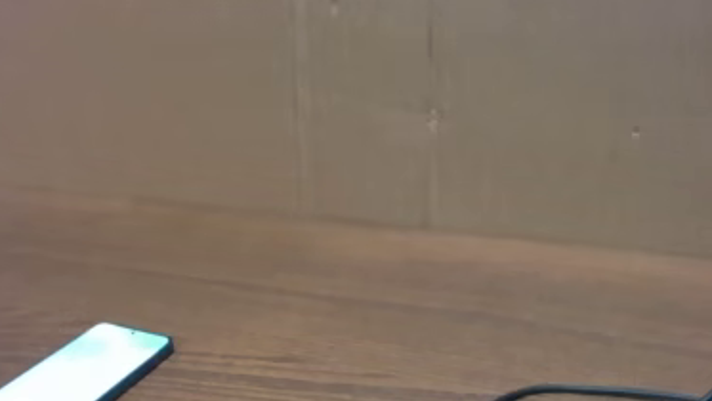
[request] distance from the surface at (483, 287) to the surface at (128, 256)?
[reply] 34.8 cm.
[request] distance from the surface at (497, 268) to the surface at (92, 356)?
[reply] 34.2 cm.
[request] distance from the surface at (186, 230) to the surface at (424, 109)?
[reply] 28.6 cm.
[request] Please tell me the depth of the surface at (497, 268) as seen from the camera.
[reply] 56.2 cm.
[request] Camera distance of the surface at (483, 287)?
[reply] 53.2 cm.
